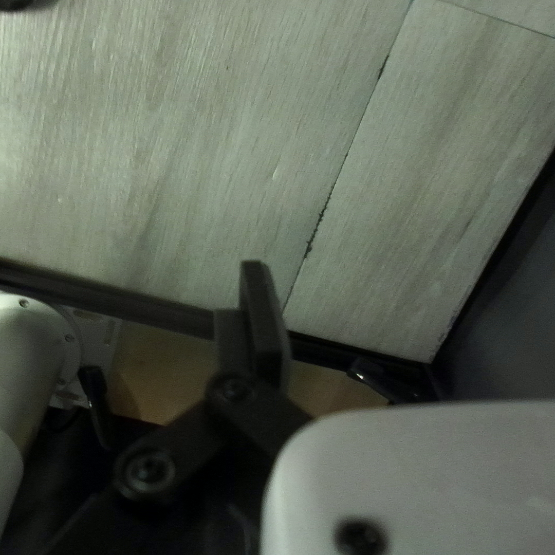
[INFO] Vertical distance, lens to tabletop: 0.458 meters
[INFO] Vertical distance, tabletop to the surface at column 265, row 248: 0.000 meters
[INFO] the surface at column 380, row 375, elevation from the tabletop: 0.032 meters
